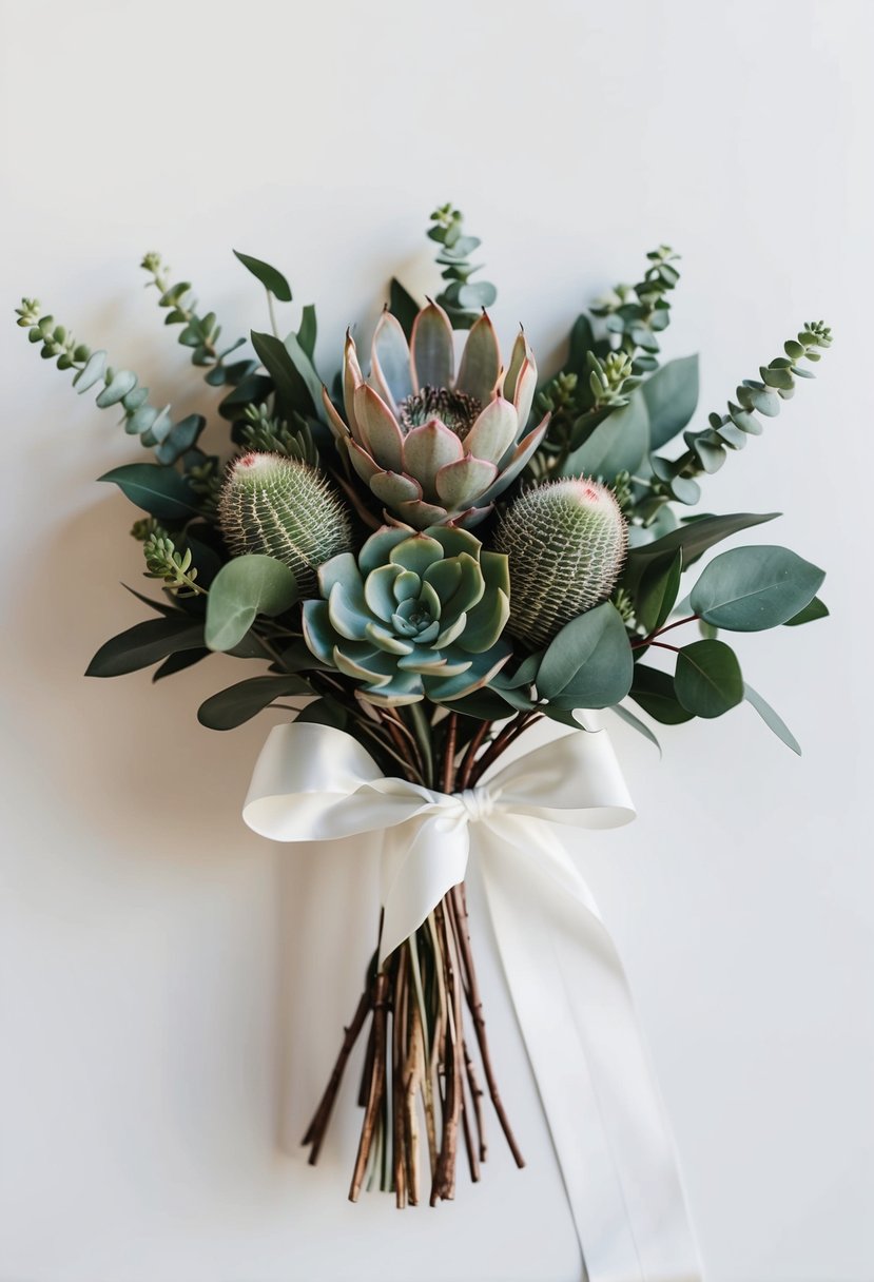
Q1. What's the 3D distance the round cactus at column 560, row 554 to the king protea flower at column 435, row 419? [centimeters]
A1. 8.4 centimeters

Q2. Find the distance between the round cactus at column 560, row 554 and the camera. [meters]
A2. 0.637 meters

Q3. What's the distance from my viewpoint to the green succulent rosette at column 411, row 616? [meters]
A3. 0.639 meters

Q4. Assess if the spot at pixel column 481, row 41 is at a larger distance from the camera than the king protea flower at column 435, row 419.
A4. yes

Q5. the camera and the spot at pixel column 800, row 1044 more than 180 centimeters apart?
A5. no

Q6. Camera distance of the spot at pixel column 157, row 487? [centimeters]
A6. 71.2 centimeters

